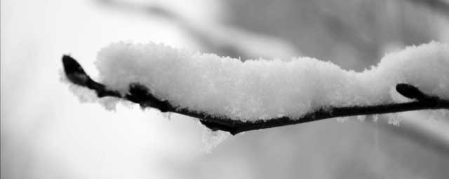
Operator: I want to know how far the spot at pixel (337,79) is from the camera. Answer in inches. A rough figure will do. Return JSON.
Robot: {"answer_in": 7}
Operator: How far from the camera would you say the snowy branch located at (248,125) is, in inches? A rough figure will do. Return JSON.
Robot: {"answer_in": 6}
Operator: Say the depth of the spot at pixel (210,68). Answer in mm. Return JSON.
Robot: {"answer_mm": 154}
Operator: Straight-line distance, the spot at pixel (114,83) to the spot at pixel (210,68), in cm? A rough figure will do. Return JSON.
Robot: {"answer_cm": 3}
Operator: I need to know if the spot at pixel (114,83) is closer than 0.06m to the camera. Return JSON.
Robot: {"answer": false}
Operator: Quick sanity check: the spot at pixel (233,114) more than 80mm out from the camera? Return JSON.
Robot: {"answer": true}
